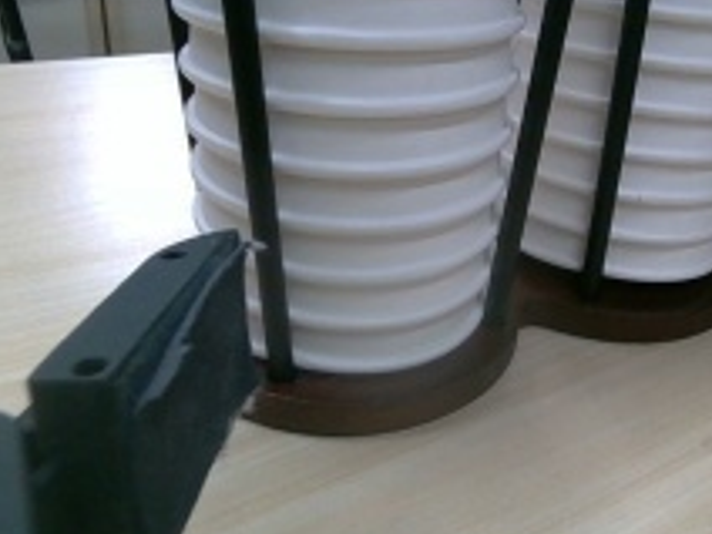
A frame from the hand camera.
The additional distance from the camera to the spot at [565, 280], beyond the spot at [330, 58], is 8.3 cm.
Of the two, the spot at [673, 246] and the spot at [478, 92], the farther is the spot at [673, 246].
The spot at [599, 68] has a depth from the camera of 20.3 cm.
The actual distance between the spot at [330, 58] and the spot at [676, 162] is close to 11.5 cm.
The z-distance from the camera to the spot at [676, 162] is 20.7 cm.
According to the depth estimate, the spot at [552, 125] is 21.9 cm from the camera.
